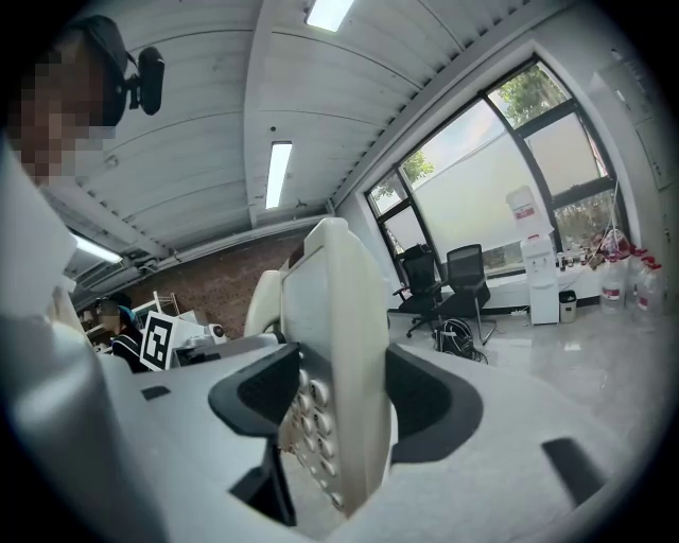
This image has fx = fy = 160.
**Question:** The spot at (337, 143) closer than 10 ft to the lens?
**Answer:** yes

**Question:** How long would a straight line from the spot at (246, 254) to the spot at (232, 250) be? A rough figure will do.
**Answer:** 1 ft

**Question:** Does the gap between the lens and the spot at (249, 261) exceed 14 ft?
**Answer:** no

**Question:** how far the spot at (421, 191) from the spot at (249, 261)
A rough figure will do.
**Answer:** 11 ft

**Question:** Who's farther from the camera here, the spot at (421, 191) or the spot at (326, 212)?
**Answer:** the spot at (326, 212)

